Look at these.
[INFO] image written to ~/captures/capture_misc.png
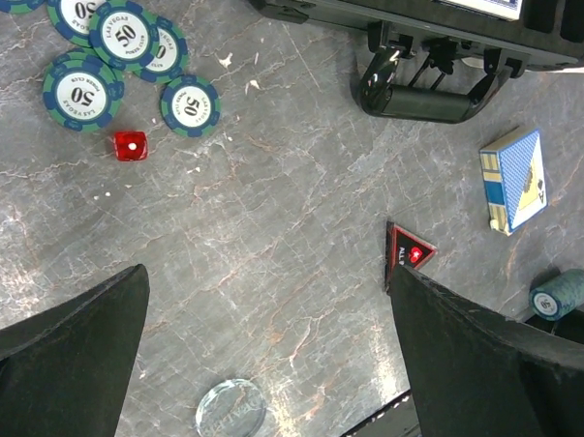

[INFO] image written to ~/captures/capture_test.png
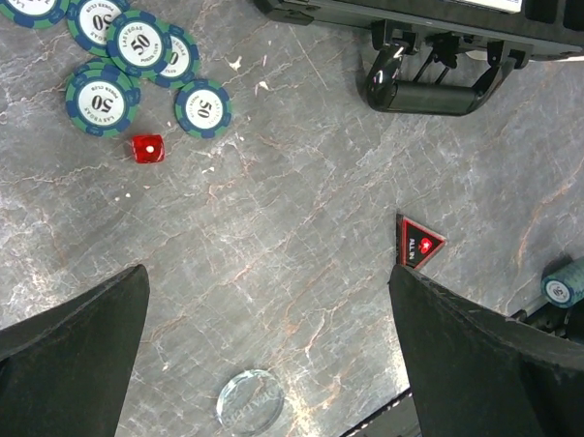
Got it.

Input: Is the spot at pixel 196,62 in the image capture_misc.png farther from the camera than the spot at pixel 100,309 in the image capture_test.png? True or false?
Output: True
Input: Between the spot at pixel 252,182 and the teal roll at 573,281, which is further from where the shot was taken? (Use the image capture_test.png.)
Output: The teal roll at 573,281
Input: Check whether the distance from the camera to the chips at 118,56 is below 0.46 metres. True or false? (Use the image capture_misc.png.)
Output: True
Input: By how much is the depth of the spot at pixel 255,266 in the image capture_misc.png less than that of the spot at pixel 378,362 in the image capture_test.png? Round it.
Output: 0.09 metres
